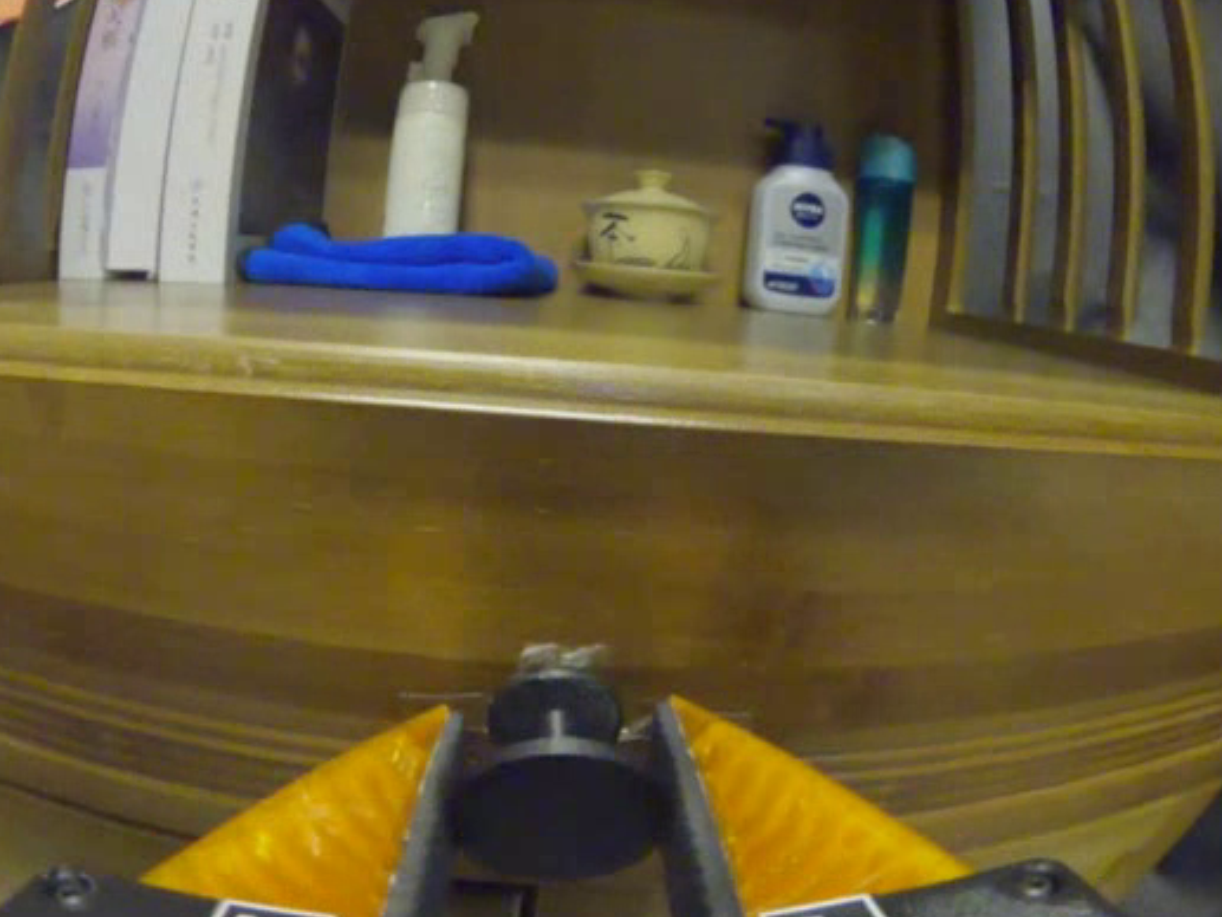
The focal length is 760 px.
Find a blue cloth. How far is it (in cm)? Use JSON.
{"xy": [403, 263], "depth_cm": 39.1}
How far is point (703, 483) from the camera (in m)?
0.142
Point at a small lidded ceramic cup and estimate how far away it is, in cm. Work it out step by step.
Pixel: (651, 232)
Edge pixels: (582, 235), (712, 235)
Size in pixels = 712 - 582 = 130 px
Physical size: about 8.5 cm
Depth = focal length * physical size / size in pixels = 760 * 8.5 / 130 = 49.7 cm
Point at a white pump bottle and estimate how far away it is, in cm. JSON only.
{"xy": [797, 218], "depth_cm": 48.7}
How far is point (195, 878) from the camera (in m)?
0.077
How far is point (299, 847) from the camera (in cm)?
9.0
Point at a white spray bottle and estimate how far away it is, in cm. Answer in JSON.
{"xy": [426, 131], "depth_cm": 46.6}
